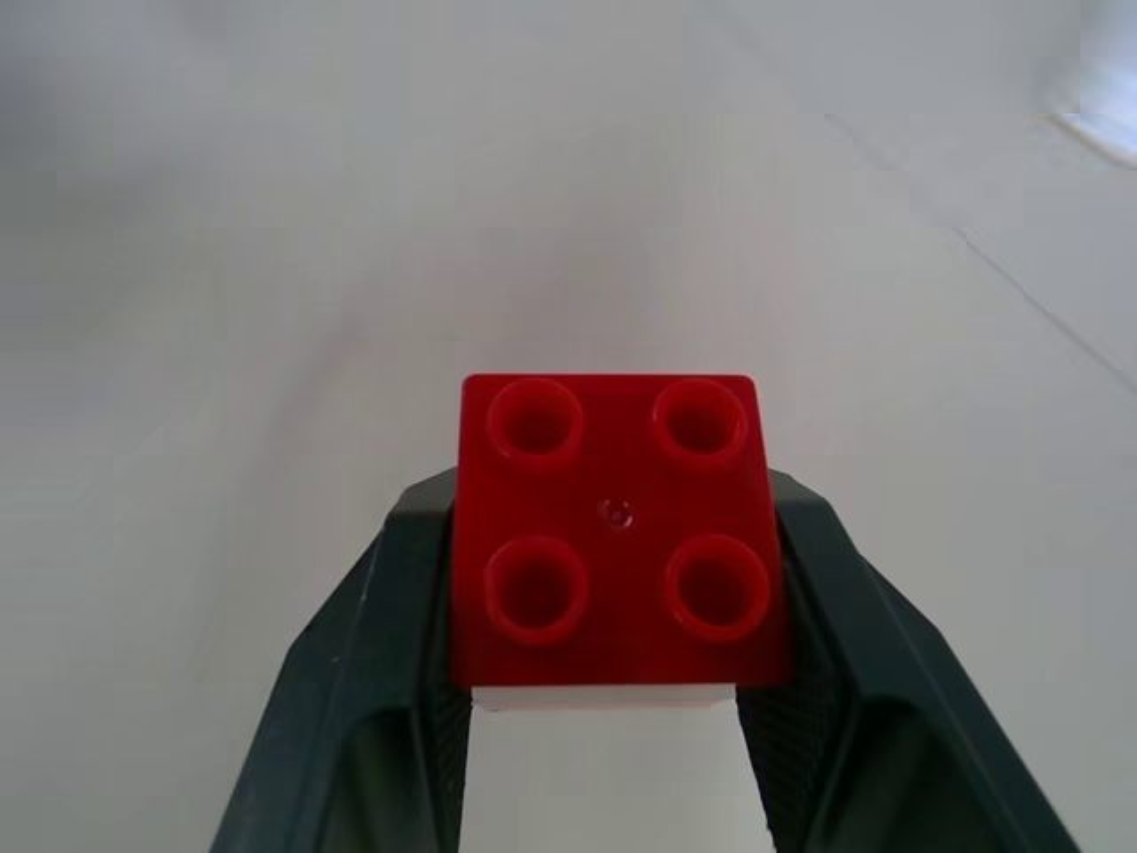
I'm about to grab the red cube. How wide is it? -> around 3 cm
